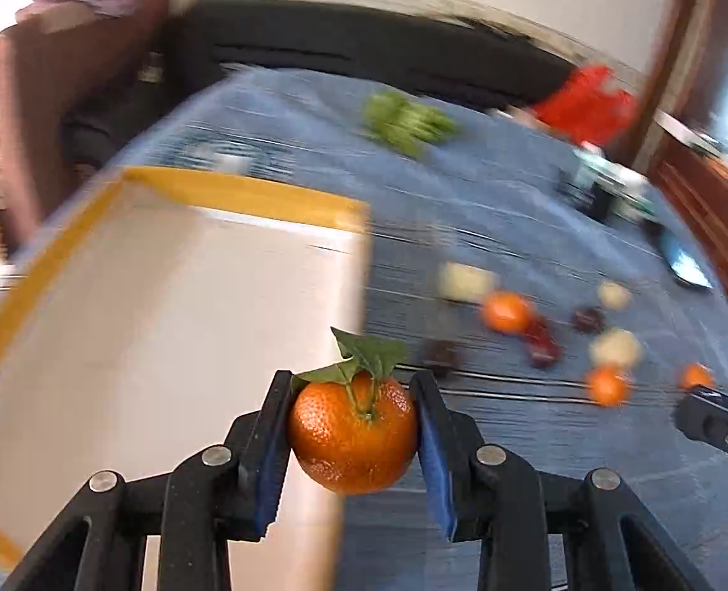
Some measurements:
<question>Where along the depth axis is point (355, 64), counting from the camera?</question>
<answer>128.6 cm.</answer>
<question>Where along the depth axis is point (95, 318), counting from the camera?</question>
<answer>22.5 cm.</answer>
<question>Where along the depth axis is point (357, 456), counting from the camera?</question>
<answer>9.0 cm.</answer>
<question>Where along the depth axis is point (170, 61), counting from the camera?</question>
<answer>123.9 cm.</answer>
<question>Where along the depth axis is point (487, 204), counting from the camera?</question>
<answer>42.0 cm.</answer>
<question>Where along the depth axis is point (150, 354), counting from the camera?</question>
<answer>22.0 cm.</answer>
